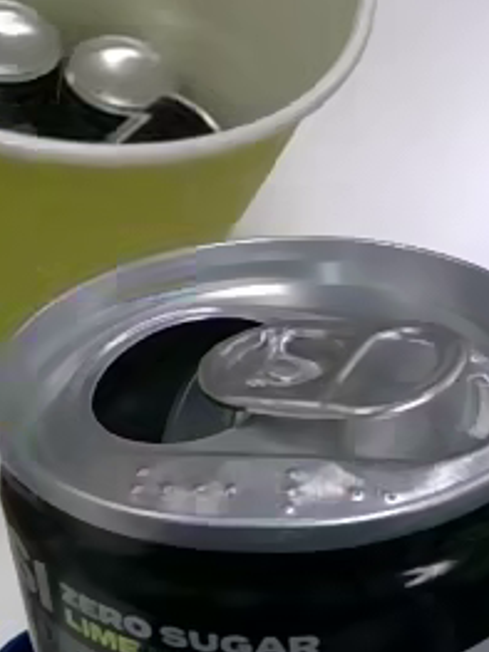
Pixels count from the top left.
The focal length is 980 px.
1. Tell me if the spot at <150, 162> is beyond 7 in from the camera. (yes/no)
Yes
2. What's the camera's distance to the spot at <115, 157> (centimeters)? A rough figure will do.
26 cm
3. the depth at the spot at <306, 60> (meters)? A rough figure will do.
0.36 m
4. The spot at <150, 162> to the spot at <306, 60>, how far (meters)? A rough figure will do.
0.12 m
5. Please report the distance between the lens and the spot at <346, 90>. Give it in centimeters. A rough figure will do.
63 cm
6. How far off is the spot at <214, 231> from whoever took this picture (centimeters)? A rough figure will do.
34 cm
